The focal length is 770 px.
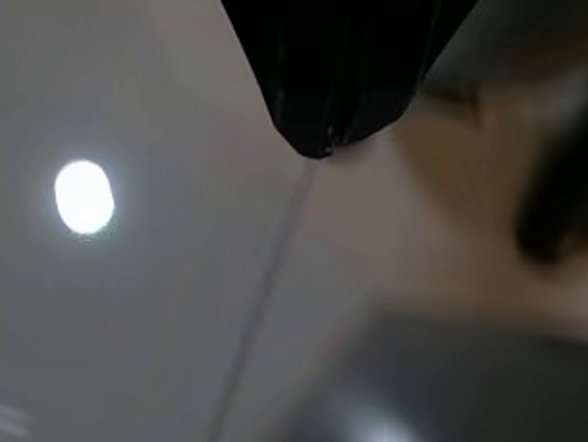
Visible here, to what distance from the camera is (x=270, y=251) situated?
2.163 ft

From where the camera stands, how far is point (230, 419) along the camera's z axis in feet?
2.150

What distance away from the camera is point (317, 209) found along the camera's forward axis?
66.1 cm

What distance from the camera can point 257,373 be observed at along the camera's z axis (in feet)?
2.158

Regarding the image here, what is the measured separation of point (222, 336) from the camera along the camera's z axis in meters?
0.655
